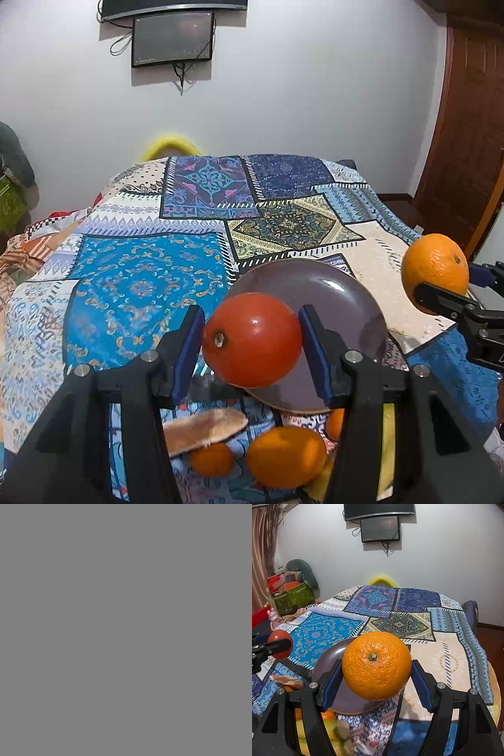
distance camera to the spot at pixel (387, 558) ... 44.4 inches
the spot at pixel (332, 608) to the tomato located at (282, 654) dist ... 16.0 inches
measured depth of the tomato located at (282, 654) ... 5.3 inches
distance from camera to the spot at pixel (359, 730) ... 5.9 inches
